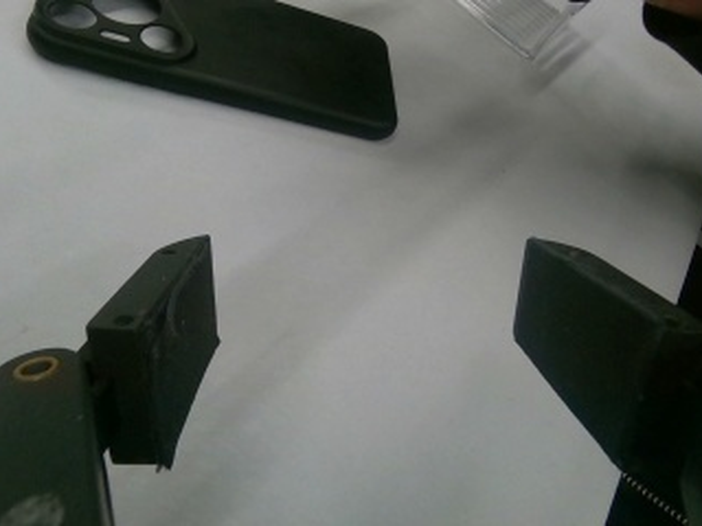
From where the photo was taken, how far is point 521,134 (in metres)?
0.288

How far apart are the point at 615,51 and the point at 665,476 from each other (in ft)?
1.348

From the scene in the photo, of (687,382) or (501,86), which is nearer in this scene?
(687,382)

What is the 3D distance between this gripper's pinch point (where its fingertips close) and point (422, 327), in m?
0.089

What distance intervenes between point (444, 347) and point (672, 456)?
0.117 metres

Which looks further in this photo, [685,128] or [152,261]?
[685,128]

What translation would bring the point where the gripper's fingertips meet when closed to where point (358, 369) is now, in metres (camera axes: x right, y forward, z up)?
(0.000, 0.061, -0.037)

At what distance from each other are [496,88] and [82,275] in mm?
261

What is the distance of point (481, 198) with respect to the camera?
0.247 m

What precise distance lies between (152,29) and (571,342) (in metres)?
0.206

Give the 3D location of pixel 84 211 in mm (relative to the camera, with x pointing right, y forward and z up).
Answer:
(-94, 161, 18)

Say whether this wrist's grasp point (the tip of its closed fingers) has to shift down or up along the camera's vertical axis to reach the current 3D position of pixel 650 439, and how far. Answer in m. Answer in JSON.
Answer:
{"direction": "down", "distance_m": 0.025}

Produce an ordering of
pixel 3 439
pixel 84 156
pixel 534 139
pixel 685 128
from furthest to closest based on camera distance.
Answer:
pixel 685 128 > pixel 534 139 > pixel 84 156 > pixel 3 439

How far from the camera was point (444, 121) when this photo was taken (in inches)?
10.49

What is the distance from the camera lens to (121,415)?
0.068m

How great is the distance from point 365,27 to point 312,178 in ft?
0.424

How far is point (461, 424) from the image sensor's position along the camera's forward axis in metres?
0.179

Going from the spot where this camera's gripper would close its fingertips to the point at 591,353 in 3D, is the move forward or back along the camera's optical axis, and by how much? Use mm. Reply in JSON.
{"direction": "back", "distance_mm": 26}

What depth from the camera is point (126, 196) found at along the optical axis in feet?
0.559

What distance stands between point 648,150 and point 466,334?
0.233 m

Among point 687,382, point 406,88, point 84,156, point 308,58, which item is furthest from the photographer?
point 406,88

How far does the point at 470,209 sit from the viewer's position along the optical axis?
0.785 ft

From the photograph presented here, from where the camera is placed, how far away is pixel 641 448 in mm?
77

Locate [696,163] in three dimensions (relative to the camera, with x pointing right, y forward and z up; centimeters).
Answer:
(24.5, 35.4, 7.1)

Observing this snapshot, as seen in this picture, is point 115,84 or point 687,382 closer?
point 687,382

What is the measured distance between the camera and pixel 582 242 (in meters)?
0.260

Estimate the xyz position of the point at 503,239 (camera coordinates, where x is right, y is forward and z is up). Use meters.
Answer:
(0.074, 0.238, 0.011)
